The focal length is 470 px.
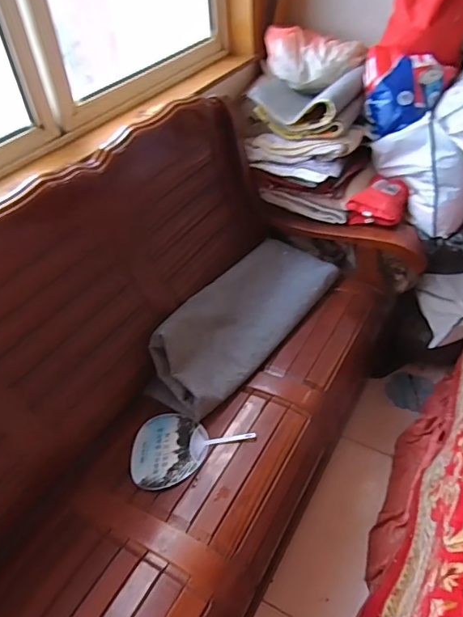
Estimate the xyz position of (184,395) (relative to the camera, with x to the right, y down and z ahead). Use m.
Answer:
(-0.122, 0.226, 1.191)

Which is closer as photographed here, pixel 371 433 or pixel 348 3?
pixel 371 433

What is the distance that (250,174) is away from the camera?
1.518 m

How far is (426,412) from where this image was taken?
59.84 inches

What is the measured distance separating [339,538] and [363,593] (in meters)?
0.135

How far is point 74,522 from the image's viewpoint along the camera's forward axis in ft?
3.370

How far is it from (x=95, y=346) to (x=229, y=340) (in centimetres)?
36.8

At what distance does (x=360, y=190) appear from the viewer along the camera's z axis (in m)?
1.482

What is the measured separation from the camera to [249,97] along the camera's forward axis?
4.963 ft

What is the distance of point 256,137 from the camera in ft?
5.046

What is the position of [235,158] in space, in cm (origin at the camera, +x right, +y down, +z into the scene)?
(1.1, -46.3, 145.6)

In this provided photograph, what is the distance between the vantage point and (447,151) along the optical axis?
1306mm

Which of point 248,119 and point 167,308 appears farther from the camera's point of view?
point 248,119

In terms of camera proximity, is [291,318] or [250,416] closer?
[250,416]

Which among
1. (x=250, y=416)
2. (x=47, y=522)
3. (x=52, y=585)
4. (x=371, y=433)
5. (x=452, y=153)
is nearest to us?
(x=52, y=585)

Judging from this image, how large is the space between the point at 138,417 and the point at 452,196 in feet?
3.510

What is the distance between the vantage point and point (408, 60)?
136.8 cm

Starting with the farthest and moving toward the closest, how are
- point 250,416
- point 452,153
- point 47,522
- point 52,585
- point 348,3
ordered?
point 348,3
point 452,153
point 250,416
point 47,522
point 52,585

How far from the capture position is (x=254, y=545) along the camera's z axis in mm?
965

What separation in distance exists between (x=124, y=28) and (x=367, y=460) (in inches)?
71.96

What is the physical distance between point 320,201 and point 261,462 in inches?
32.38

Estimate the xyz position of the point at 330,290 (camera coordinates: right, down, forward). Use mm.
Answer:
(322, -57, 1512)

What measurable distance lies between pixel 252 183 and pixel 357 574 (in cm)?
117.5
